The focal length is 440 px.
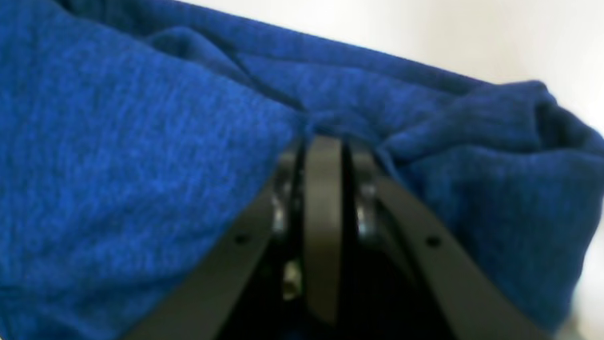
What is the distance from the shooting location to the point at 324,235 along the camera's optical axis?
0.091 meters

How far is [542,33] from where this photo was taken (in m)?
0.103

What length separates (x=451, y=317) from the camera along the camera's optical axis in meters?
0.062

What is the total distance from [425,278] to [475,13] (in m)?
0.074

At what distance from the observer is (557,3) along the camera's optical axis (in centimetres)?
10.2

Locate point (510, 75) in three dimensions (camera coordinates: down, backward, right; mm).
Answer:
(-23, -107, 52)

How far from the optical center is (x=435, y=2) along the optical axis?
116mm

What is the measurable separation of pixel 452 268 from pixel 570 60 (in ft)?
0.207

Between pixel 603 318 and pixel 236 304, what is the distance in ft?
0.293

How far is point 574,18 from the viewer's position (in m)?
0.100

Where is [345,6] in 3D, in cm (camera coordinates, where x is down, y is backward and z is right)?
(-4.6, -12.9, 1.3)

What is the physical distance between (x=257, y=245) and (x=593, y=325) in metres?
0.084

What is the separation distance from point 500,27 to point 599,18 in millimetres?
21

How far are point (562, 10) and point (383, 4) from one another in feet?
0.148

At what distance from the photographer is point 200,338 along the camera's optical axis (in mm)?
61

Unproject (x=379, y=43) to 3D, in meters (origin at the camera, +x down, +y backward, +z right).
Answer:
(-0.035, -0.124, 0.022)

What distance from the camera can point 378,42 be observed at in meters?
0.125

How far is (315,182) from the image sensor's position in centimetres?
9.7
